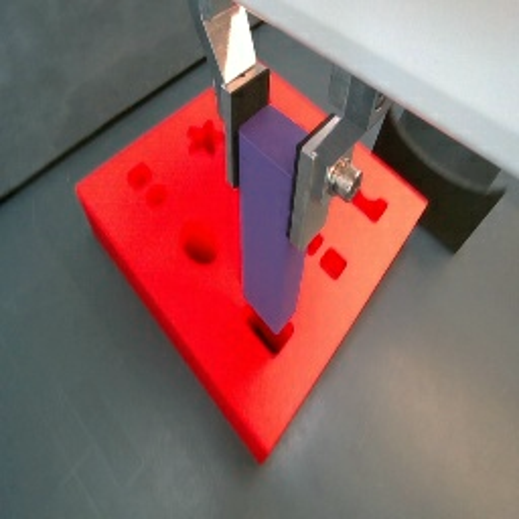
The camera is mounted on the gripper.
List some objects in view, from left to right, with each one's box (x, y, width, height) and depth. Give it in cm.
1. red shape sorter board: [77, 75, 349, 387]; 27.0 cm
2. black plastic part: [373, 112, 132, 139]; 31.1 cm

